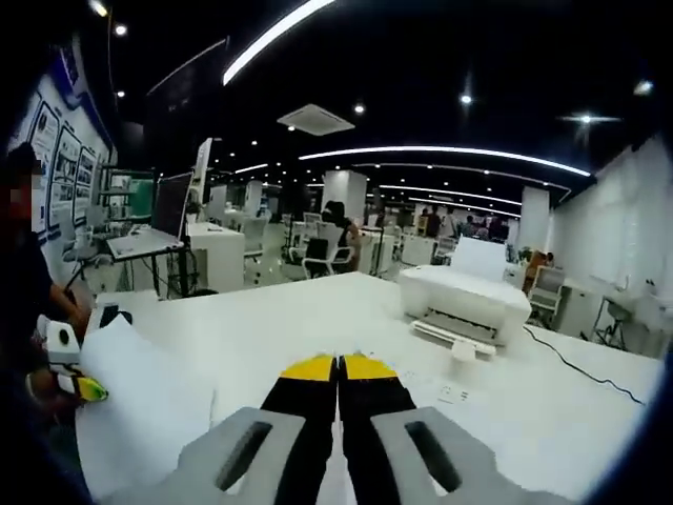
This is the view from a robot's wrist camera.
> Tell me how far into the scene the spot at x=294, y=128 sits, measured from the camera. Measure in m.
It's roughly 3.44 m from the lens.
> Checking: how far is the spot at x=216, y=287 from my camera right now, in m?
The camera is 1.90 m from the spot at x=216, y=287.
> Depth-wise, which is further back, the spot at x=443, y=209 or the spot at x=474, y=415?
Probably the spot at x=443, y=209.
